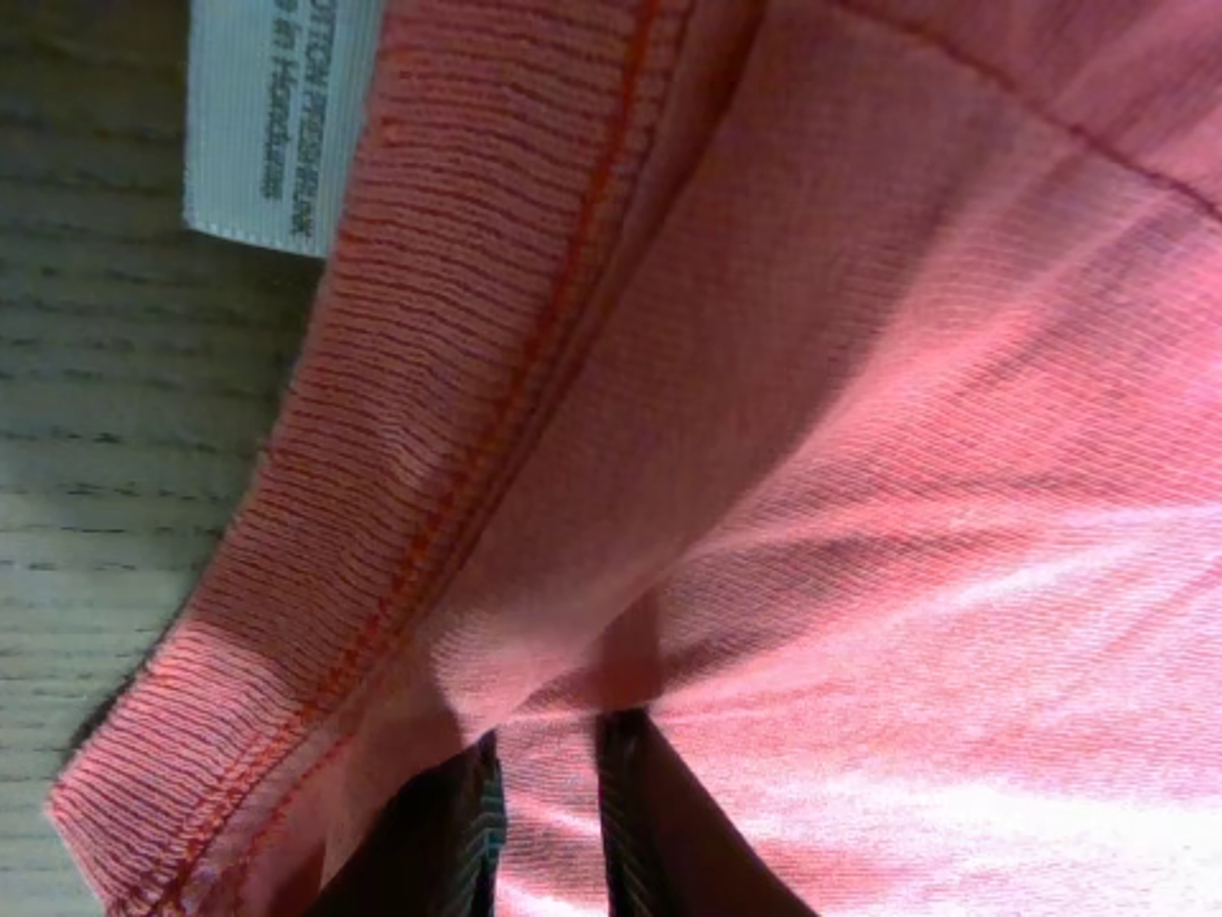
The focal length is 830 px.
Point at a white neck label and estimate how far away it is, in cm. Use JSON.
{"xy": [250, 115], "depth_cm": 5.4}
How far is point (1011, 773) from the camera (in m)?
0.105
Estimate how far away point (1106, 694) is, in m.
0.098
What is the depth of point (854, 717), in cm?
9.6
